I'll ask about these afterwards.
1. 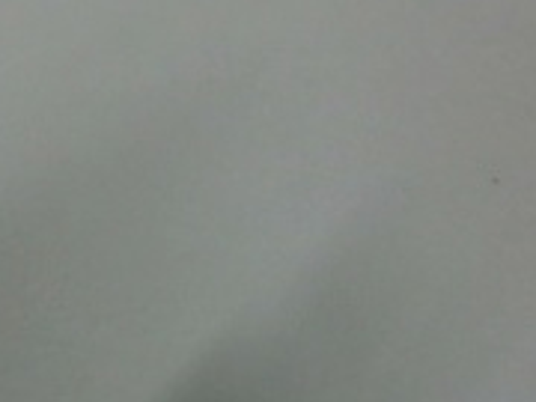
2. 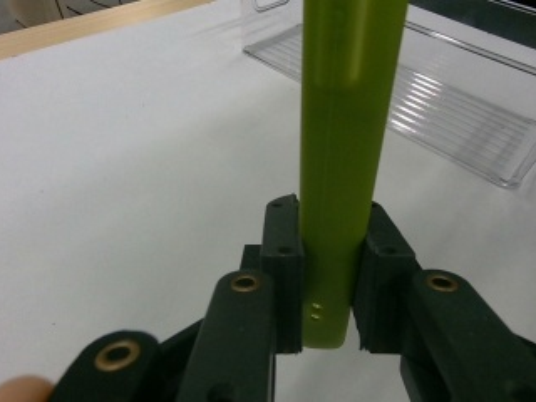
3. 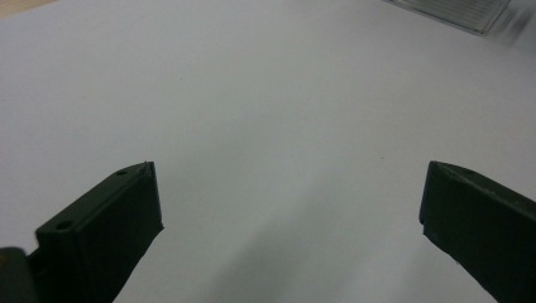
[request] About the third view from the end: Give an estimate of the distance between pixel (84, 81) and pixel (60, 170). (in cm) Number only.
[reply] 3.5
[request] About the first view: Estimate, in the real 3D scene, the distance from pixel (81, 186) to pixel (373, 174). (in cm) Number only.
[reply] 8.3
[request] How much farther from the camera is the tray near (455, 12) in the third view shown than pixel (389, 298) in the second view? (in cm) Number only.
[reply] 22.1
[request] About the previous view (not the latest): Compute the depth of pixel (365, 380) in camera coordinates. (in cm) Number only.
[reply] 15.3
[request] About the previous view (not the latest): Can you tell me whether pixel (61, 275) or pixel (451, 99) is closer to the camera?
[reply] pixel (61, 275)
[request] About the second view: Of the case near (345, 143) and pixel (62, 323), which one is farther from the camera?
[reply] pixel (62, 323)
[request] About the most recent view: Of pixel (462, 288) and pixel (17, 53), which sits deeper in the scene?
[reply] pixel (17, 53)
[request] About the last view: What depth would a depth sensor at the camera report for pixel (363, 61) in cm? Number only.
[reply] 25.3
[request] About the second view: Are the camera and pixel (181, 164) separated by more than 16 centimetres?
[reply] Yes
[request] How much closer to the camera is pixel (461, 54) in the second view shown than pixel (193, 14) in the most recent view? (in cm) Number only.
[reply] 6.5
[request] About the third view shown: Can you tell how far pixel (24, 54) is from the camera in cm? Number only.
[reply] 23.3
